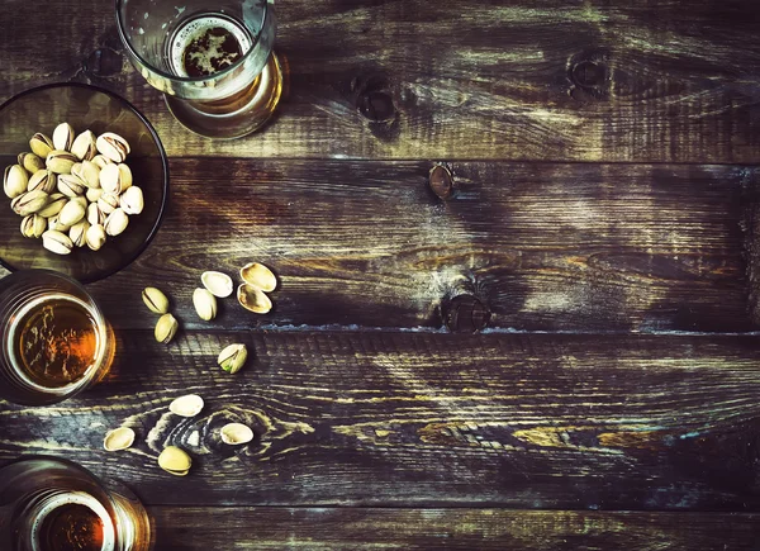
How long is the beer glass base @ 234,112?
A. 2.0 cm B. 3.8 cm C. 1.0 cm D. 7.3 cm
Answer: D. 7.3 cm
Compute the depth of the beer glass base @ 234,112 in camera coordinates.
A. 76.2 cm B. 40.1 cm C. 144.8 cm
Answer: A. 76.2 cm
